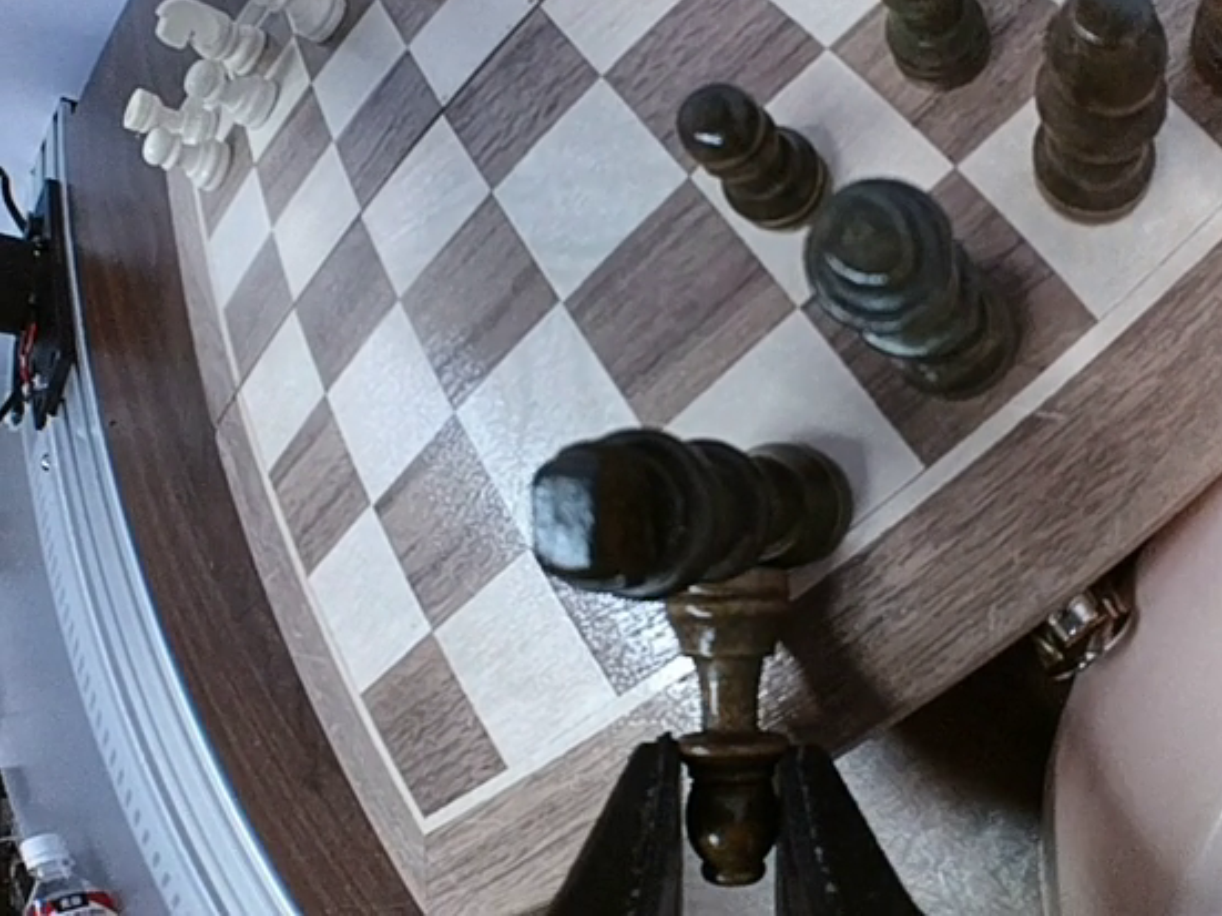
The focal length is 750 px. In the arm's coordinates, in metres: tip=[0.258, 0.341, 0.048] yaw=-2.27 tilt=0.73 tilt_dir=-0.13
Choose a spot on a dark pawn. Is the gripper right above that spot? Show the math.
Dark pawn: pixel (937, 29)
Spot straight below the gripper: (730, 780)
Gap right in the picture ≈ 0.036 m
Gap up in the picture ≈ 0.099 m
Picture right, in the arm's axes = (cos(yaw), sin(yaw)) = (cos(-2.27), sin(-2.27)) = (-0.644, -0.765)
Picture up, in the arm's axes = (-sin(yaw), cos(yaw)) = (0.765, -0.644)
Move = gap right × picture right + gap up × picture up = 0.036 × (-0.644, -0.765) + 0.099 × (0.765, -0.644) = (0.053, -0.091) m
Goal = tip + move = (0.258, 0.341) + (0.053, -0.091) = (0.311, 0.250) m
Length of the move = √(0.053² + (-0.091)²) = 0.105 m
Lined up (within 0.02 m)? 0.105 ≥ 0.02, so no
